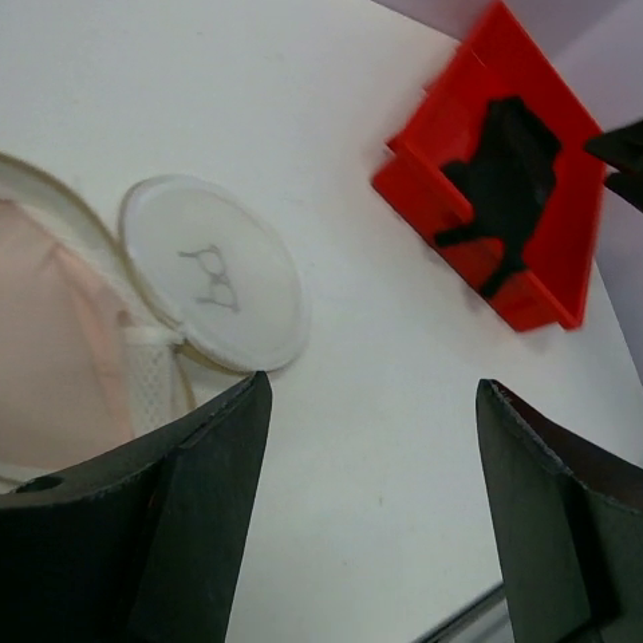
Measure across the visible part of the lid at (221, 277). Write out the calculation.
Physical size ≈ 16.6 cm
Edge pixels: (132, 188), (298, 354)
Size in pixels = √((298 - 132)² + (354 - 188)²) = 235 px
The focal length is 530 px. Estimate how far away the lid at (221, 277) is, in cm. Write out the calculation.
Depth = focal length × physical size / size in pixels = 530 × 16.6 / 235 = 37.4 cm
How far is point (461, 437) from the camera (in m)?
0.518
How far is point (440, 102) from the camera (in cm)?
69.7
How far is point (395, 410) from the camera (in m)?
0.476
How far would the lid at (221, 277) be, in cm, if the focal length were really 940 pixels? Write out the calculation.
Depth = focal length × physical size / size in pixels = 940 × 16.6 / 235 = 66.4 cm
